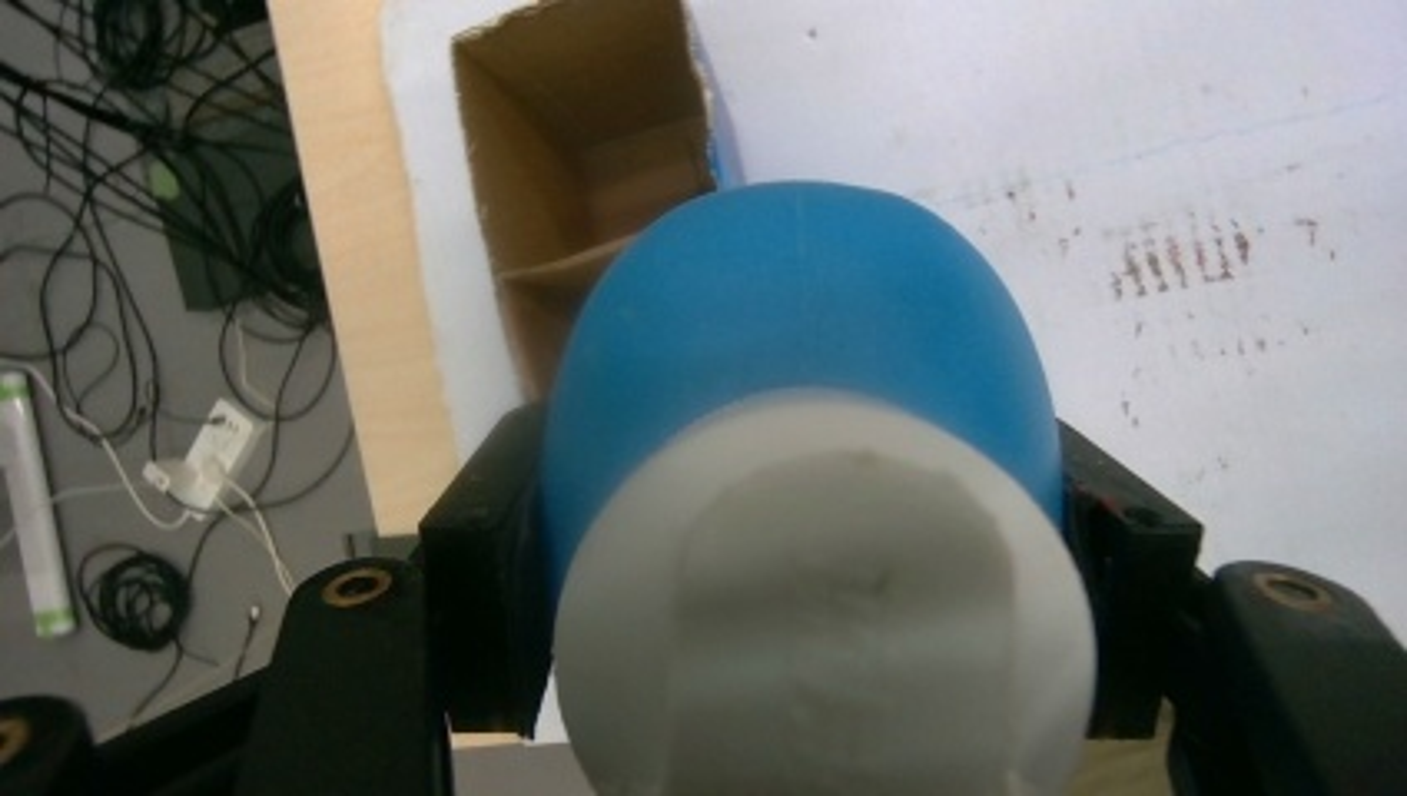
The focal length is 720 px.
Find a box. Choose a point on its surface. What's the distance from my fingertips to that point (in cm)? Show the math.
Where the fingertips would meet: at (765, 446), depth ≈ 11.4 cm
Box: at (589, 114), depth ≈ 40.5 cm
Ahead = object depth - fingertip depth = 40.5 - 11.4 = 29.1 cm
Right of the fingertips ≈ -7.5 cm
Down from the fingertips ≈ -16.8 cm
Straight-line distance = sqrt(ahead^2 + right^2 + down^2) = sqrt(29.1^2 + (-7.5)^2 + (-16.8)^2) = 34.4 cm
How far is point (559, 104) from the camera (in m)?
0.378
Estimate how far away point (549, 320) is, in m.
0.333
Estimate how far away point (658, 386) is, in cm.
7.7
